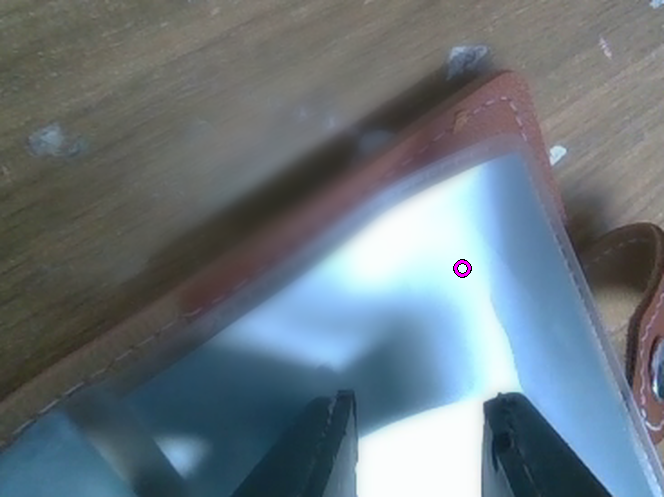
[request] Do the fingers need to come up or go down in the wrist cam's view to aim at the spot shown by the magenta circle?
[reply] up
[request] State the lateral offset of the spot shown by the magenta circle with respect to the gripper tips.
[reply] 6 mm to the right
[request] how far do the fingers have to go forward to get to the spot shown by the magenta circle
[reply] 14 mm
